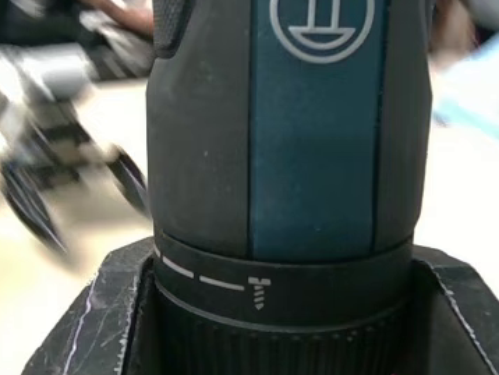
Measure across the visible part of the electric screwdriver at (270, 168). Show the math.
Real size ≈ 3.6 cm
Edges: (150, 167), (423, 171)
Apparent size = √((423 − 150)² + (171 − 167)²) = 273 px
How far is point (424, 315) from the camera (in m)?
0.08
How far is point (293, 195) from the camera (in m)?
0.07
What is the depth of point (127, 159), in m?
0.43
